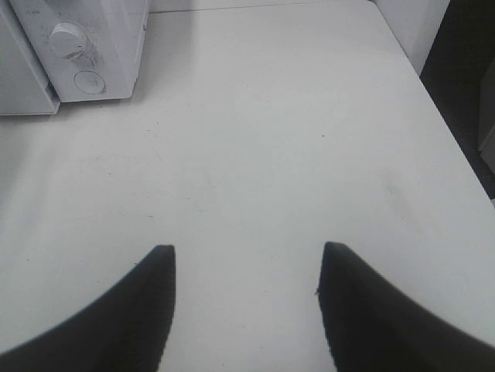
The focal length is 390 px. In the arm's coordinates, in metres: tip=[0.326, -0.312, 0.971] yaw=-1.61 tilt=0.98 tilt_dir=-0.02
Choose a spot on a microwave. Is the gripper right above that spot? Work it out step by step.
Microwave: at (100, 46)
Going straight down, the gripper lands: below the image
Gap right in the image ≈ -0.170 m
Gap up in the image ≈ 0.337 m
Image right, in the arm's axes = (cos(yaw), sin(yaw)) = (cos(-1.61), sin(-1.61)) = (-0.039, -0.999)
Image up, in the arm's axes = (-sin(yaw), cos(yaw)) = (0.999, -0.039)
Move = gap right × image right + gap up × image up = -0.170 × (-0.039, -0.999) + 0.337 × (0.999, -0.039) = (0.343, 0.157) m
Target = tip + move = (0.326, -0.312) + (0.343, 0.157) = (0.669, -0.155) m
Length of the move = √(0.343² + 0.157²) = 0.377 m
Lined up (within 0.02 m)? 0.377 ≥ 0.02, so no
